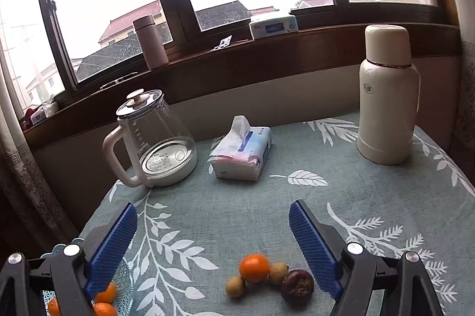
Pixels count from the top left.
Looking at the tissue pack and the smooth orange fruit seen at (254, 268), the one that is larger in real life is the tissue pack.
Which way the cream thermos jug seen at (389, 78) moves to reach the leaf-print cloth seen at (197, 225), left or right in the image: left.
Left/right direction to push the dark brown fruit seen at (297, 289) to the leaf-print cloth seen at (197, 225): left.
For the smooth orange fruit seen at (254, 268) to get to the cream thermos jug, it must be dragged across the image to the right.
Along the image's vertical axis, the cream thermos jug is displaced from the dark brown fruit seen at (297, 289) in this direction: up.
Measured against the cream thermos jug, the tissue pack falls to the left in the image.
